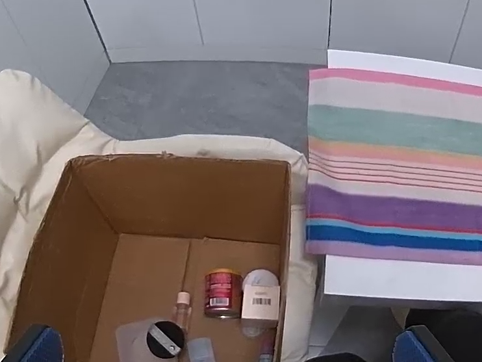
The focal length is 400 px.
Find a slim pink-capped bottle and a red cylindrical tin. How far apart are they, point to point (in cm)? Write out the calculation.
Slim pink-capped bottle: pixel (182, 305), depth ≈ 59.8 cm
Red cylindrical tin: pixel (223, 292), depth ≈ 55.1 cm
Gap in the image plane ≈ 6.9 cm
Depth gap = 59.8 − 55.1 = 4.7 cm
Distance = √(gap in the image plane² + depth gap²) = √(6.9² + 4.7²) = 8.3 cm
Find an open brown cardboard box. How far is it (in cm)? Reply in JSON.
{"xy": [165, 198], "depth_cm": 55.9}
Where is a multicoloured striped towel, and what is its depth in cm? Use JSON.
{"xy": [443, 171], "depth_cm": 61.8}
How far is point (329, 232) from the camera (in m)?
0.59
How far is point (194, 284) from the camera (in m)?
0.61
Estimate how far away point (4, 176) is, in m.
0.54
